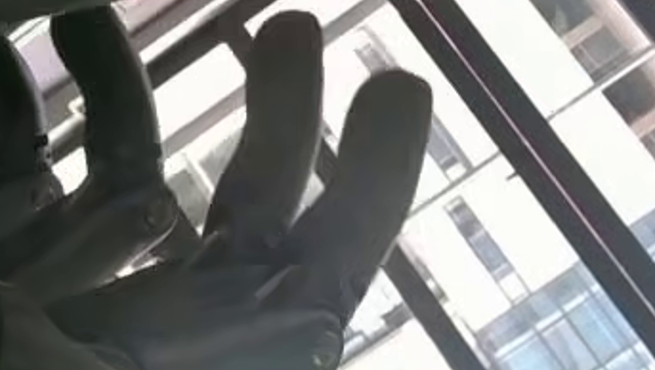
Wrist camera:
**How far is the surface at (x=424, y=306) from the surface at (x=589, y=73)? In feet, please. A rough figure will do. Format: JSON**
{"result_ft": 3}

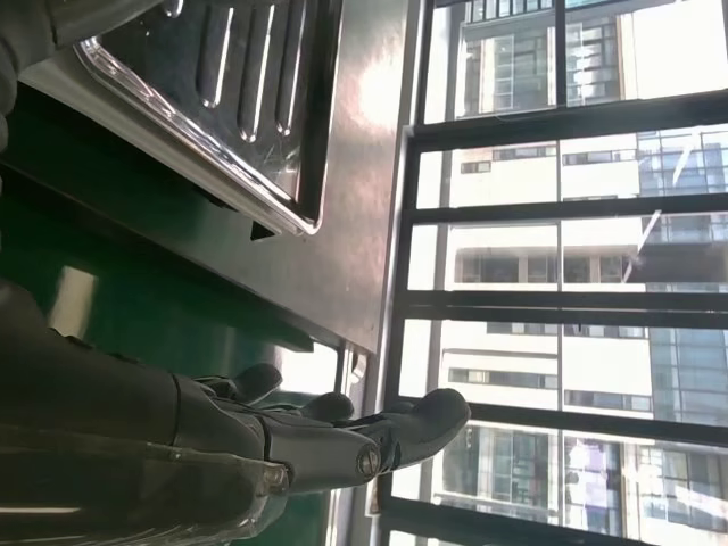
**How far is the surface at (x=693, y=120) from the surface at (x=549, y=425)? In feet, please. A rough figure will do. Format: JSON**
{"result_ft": 6}

